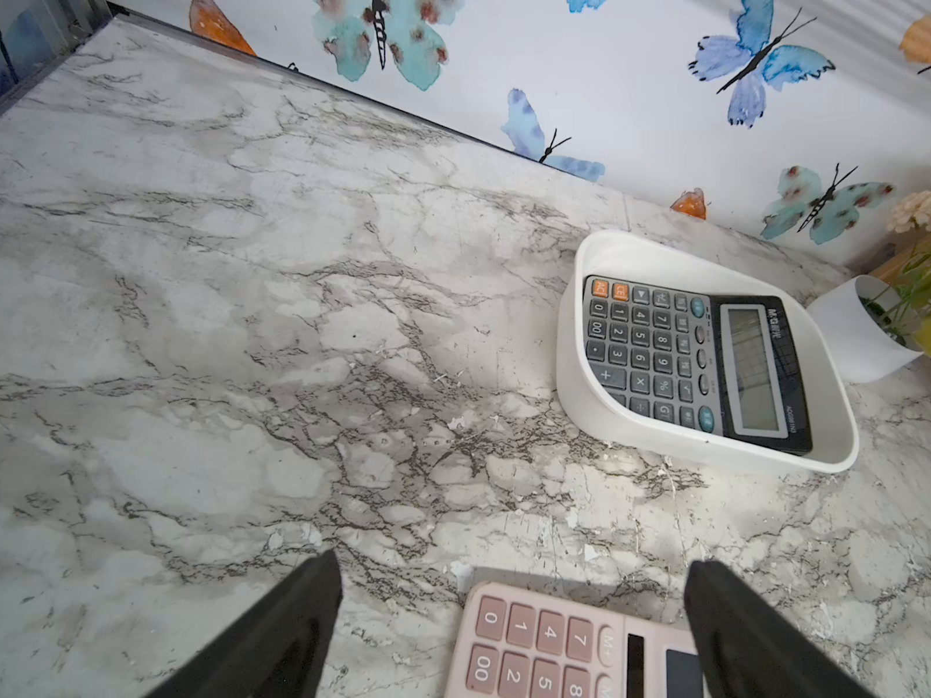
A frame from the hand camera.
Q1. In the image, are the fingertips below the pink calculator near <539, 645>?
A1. No.

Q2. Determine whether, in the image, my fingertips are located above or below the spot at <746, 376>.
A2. In the image, the fingertips are below the spot at <746, 376>.

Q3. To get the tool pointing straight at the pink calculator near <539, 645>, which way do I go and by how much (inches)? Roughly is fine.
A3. Slide 1 in right and 6 in down.

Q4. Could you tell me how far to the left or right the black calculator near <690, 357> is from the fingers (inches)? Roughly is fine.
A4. Close to 6 in right.

